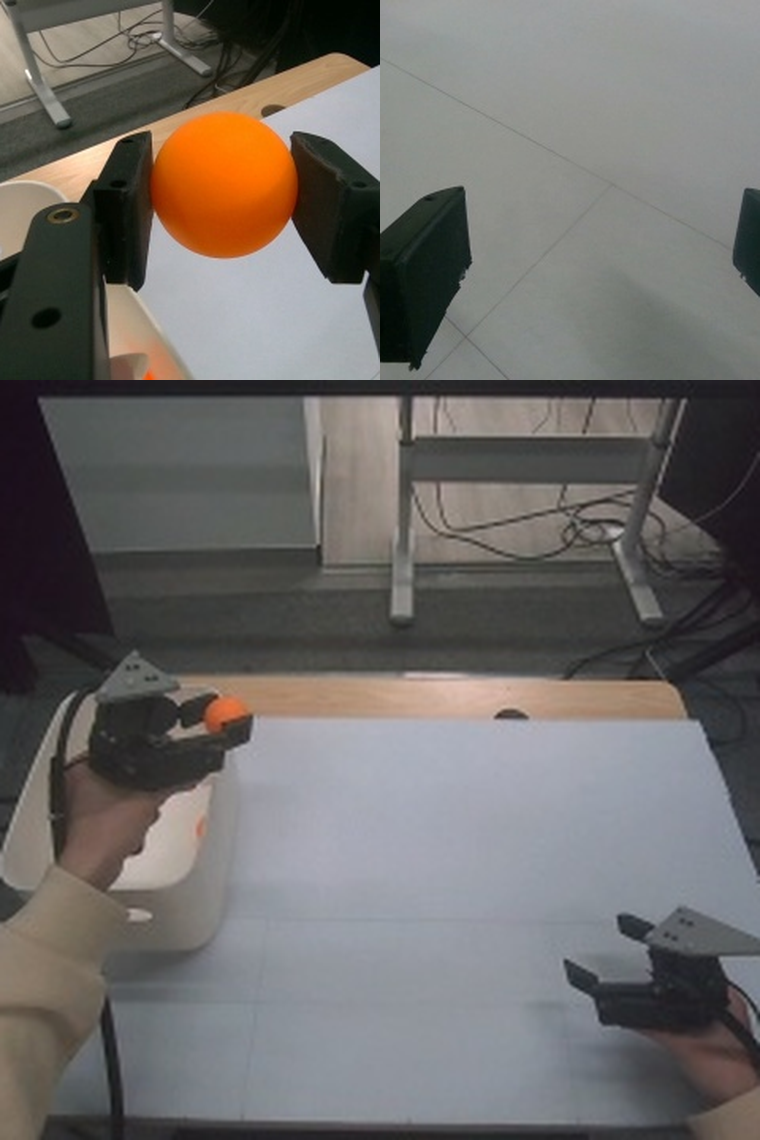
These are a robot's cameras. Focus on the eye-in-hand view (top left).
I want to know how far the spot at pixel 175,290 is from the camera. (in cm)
about 32 cm
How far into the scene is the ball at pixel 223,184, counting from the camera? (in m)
about 0.09 m
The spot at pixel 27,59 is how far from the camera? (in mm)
about 1649 mm
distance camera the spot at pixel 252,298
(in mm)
about 311 mm
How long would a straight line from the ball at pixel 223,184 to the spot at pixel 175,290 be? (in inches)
about 10 in
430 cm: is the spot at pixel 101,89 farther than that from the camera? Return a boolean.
false
